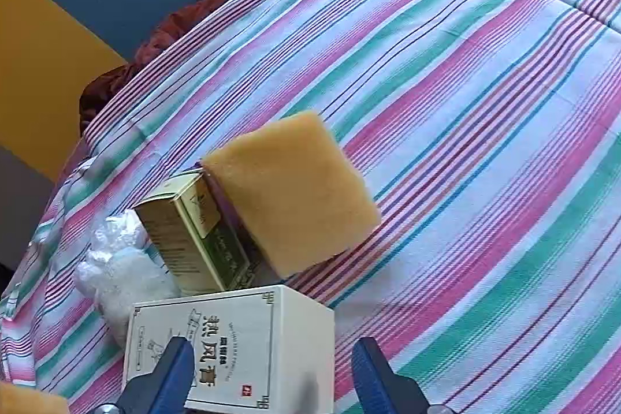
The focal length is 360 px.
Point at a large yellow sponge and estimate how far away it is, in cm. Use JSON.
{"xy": [294, 187], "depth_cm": 15.1}
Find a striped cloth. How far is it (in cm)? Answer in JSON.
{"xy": [528, 81], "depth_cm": 15.0}
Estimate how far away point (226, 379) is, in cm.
13.3
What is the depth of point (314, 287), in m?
0.18
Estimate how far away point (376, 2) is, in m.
0.24
